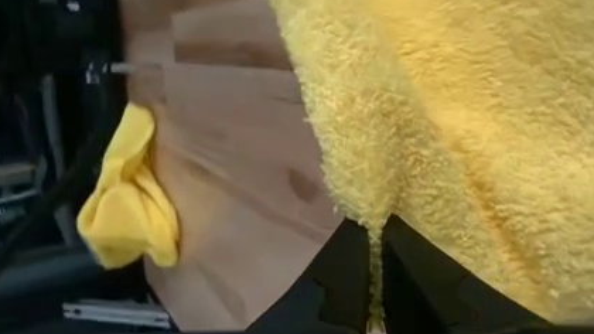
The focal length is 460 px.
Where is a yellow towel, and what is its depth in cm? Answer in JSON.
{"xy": [127, 215], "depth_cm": 48.9}
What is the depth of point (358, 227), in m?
0.097
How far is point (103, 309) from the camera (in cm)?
60.6
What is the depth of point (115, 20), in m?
0.585
